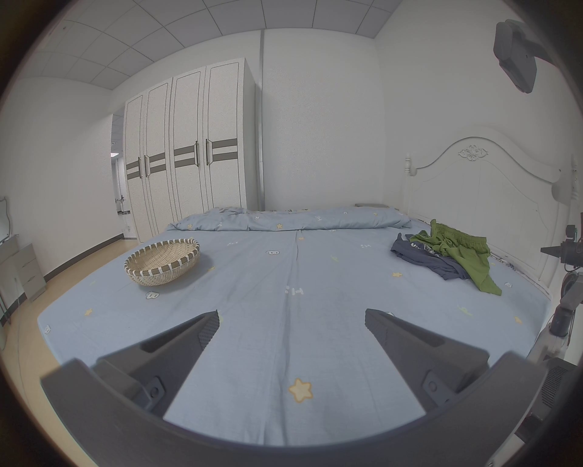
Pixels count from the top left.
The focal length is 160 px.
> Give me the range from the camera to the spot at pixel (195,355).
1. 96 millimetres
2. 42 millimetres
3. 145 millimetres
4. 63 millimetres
4.
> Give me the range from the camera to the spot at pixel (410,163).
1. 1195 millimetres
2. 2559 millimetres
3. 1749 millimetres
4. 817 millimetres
1.
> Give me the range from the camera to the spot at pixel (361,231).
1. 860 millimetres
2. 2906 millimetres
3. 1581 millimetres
1.
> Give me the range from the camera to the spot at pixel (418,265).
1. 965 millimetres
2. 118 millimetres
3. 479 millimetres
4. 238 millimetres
3.
